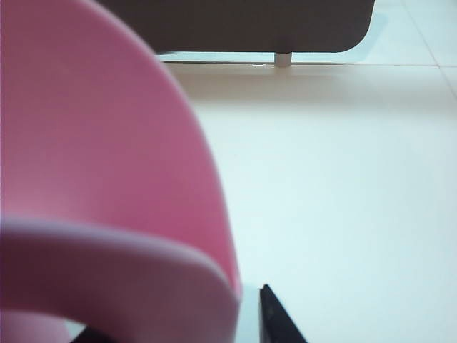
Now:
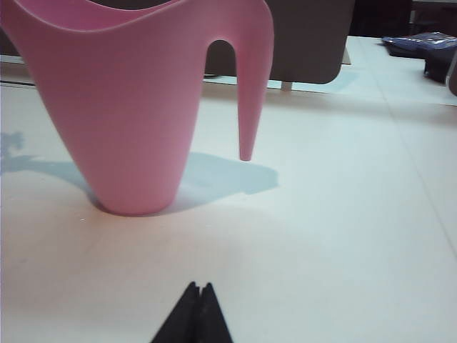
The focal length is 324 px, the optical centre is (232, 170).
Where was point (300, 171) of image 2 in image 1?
[332, 295]
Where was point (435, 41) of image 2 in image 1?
out of view
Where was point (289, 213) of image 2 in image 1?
out of view
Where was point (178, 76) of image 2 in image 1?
out of view
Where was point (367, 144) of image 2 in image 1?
[438, 192]
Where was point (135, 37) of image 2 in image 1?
out of view
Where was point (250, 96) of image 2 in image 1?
out of view
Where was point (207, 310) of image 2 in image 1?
on the gripper
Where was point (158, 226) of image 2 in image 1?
out of view
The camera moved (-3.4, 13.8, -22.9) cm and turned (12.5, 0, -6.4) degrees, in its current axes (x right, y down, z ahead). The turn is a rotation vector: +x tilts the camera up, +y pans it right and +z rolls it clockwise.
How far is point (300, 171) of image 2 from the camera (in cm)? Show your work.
Match in image 1: (332, 295)
Lens distortion: small
Without the rotation = (332, 295) rotated by (-12.5, 0, 6.4) degrees = (324, 397)
Shift in y = 397 - 171 = 226 px
Pixels from centre = 397 - 170 = 227 px
Depth = (focal length · move down - pixels from centre · move ahead) / shift = (324 · 13.8 - 227 · (-22.9)) / 226 = (4471.2 - (-5198.3)) / 226 = 9669.5 / 226 = 42.8 cm
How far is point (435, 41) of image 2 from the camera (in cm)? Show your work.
Match in image 1: out of view, so can't triangulate
Estimated depth ≈ 99.7 cm
